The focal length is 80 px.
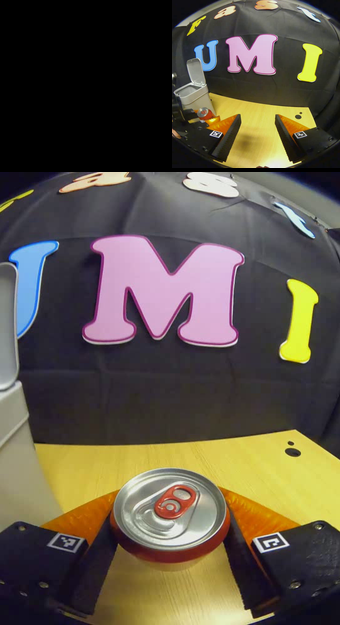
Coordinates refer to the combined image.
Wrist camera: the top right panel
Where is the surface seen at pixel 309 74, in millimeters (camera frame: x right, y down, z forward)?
(353, -79, 402)

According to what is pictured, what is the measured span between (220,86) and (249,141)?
58.3 centimetres

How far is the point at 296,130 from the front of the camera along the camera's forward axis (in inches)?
2.96

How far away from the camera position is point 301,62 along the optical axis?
15.09 inches

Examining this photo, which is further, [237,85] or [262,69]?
[237,85]

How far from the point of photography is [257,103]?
0.648 meters

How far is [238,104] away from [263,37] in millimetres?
629

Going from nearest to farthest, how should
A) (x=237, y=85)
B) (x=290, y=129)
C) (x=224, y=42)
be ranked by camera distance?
(x=290, y=129) < (x=224, y=42) < (x=237, y=85)

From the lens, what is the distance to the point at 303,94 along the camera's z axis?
487 millimetres

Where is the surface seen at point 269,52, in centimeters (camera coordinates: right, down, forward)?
(7.9, -21.4, 40.7)

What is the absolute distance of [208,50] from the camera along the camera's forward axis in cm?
47.8

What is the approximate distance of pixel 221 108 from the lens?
571 mm

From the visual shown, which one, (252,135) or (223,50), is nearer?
(252,135)

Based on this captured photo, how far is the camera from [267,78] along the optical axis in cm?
49.7

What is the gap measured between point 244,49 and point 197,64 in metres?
0.311

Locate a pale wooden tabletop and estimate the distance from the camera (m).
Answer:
(256, 135), 0.344 m

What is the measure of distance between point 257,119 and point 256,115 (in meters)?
0.041

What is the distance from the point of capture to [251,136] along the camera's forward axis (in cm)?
33.6
